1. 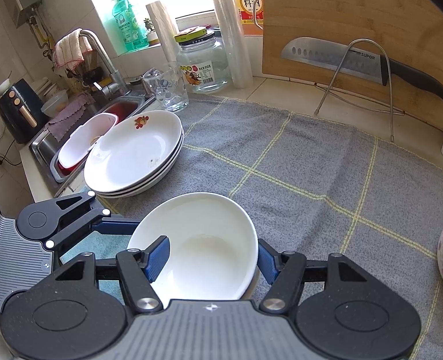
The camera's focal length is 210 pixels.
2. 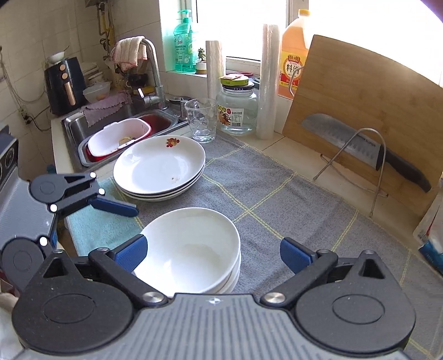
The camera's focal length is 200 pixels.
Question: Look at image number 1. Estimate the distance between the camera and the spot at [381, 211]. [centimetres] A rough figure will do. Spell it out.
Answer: Twenty-one centimetres.

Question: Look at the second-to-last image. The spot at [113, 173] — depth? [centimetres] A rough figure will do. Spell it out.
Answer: Thirty-four centimetres.

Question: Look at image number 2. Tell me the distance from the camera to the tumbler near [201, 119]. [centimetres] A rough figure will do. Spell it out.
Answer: Forty-six centimetres.

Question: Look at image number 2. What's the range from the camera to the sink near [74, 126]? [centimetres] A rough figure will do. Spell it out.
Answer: Eighty centimetres.

